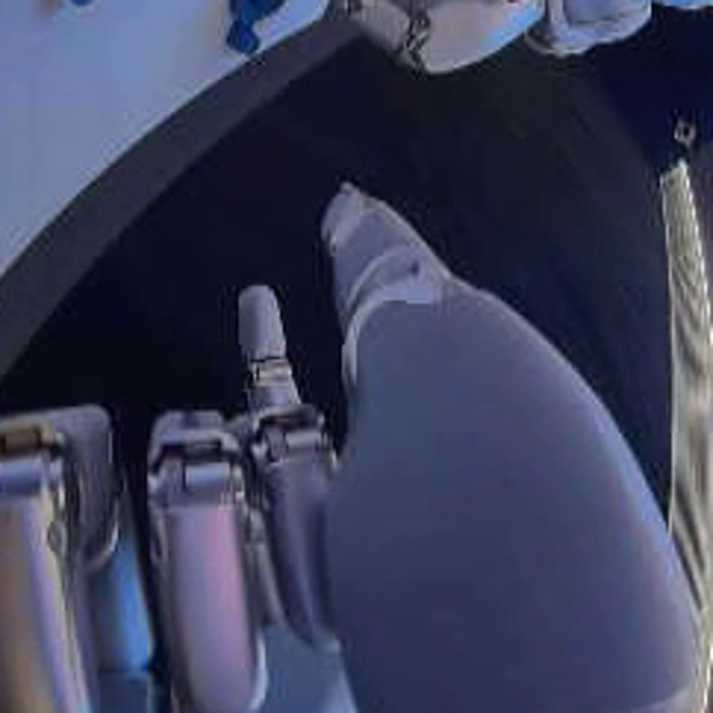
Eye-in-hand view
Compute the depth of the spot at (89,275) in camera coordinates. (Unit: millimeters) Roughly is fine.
approx. 303 mm
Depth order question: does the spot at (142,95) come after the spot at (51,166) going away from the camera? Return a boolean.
true
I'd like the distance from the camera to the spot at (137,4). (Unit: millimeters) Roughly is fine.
approx. 164 mm
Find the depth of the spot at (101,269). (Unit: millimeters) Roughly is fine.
approx. 310 mm
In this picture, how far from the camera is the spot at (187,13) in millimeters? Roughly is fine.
approx. 205 mm
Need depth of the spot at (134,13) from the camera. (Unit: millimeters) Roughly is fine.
approx. 166 mm
